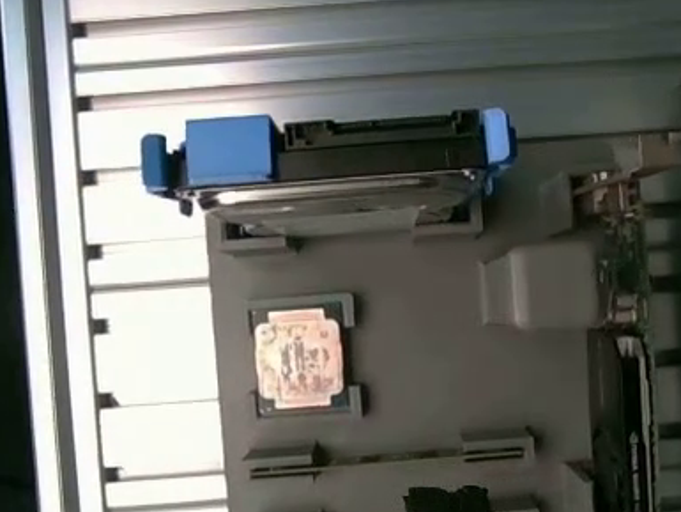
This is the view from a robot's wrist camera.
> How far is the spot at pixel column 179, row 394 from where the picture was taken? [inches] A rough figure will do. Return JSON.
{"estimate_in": 15}
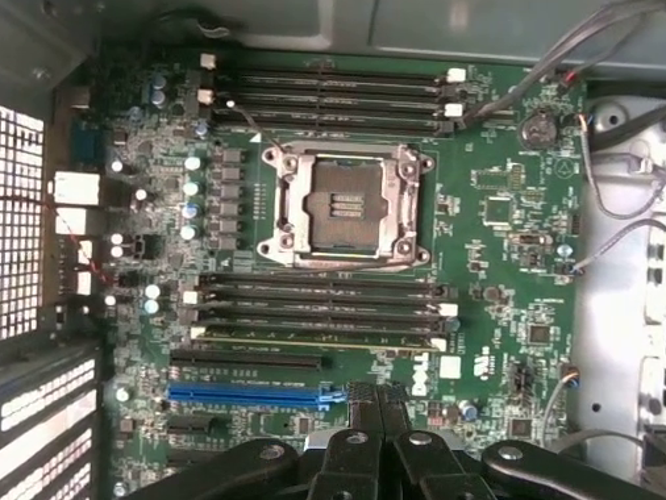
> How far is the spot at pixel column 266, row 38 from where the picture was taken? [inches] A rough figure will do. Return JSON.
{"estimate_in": 12}
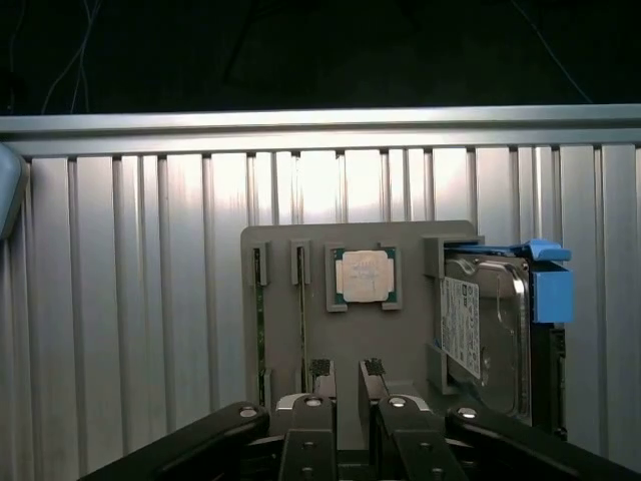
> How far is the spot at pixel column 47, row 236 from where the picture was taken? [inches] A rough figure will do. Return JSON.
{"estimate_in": 14}
